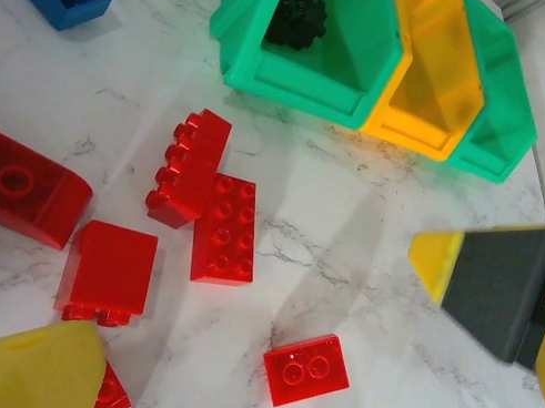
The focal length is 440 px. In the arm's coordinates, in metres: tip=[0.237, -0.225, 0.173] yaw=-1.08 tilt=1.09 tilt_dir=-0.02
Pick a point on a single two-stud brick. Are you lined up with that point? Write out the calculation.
Single two-stud brick: pixel (308, 369)
Going straight down, the gripper lands at: (90, 359)
Gap right in the image ~ 0.118 m
Gap up in the image ~ -0.002 m
Image right, in the arm's axes = (cos(yaw), sin(yaw)) = (cos(-1.08), sin(-1.08)) = (0.471, -0.882)
Image up, in the arm's axes = (-sin(yaw), cos(yaw)) = (0.882, 0.471)
Move = gap right * image right + gap up * image up = 0.118 * (0.471, -0.882) + (-0.002) * (0.882, 0.471) = (0.054, -0.105) m
Target = tip + move = (0.237, -0.225) + (0.054, -0.105) = (0.291, -0.330) m
Distance to move = sqrt(0.054**2 + (-0.105)**2) = 0.118 m
Lined up (within 0.02 m)? 0.118 >= 0.02, so no
